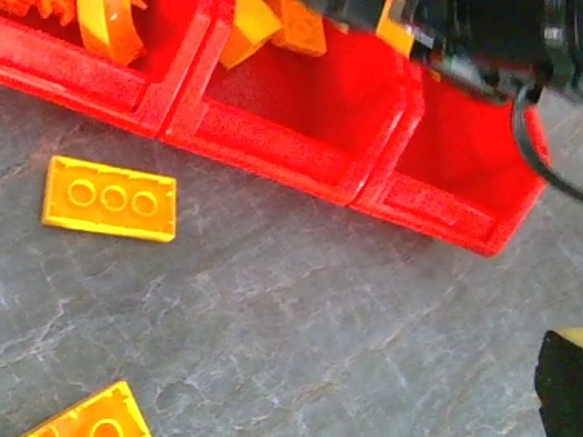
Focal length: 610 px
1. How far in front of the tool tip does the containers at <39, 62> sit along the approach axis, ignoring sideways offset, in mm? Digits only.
192
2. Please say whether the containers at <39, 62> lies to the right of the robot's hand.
No.
